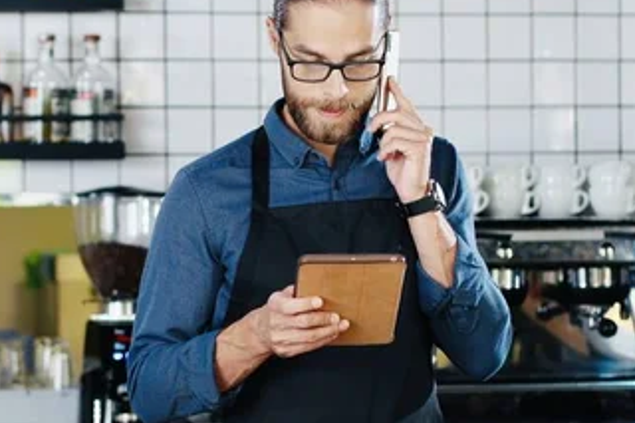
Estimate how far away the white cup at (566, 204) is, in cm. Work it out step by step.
Edge pixels: (537, 201), (589, 201)
Real span ≈ 12.3 cm
Span in pixels = 589 - 537 = 52 px
Focal length ≈ 1840 px
Distance = focal length × real span / span in pixels = 1840 × 12.3 / 52 = 435.2 cm
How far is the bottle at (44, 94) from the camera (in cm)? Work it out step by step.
Edge pixels: (43, 34), (46, 142)
Real span ≈ 26.0 cm
Span in pixels = √((46 - 43)² + (142 - 34)²) = 108 px
Distance = focal length × real span / span in pixels = 1840 × 26.0 / 108 = 443.0 cm
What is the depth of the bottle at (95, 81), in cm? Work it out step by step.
Edge pixels: (95, 33), (95, 141)
Real span ≈ 26.2 cm
Span in pixels = 141 - 33 = 108 px
Distance = focal length × real span / span in pixels = 1840 × 26.2 / 108 = 446.4 cm
